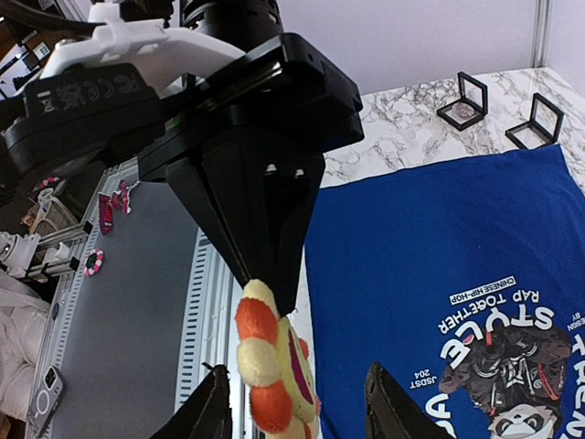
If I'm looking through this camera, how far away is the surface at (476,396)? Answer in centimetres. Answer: 26.6
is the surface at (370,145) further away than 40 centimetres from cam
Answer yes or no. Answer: Yes
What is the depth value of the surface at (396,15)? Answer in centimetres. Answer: 53.2
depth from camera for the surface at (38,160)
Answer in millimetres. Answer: 52
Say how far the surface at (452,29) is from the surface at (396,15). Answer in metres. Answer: 0.138
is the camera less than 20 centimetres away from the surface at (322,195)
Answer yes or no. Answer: No
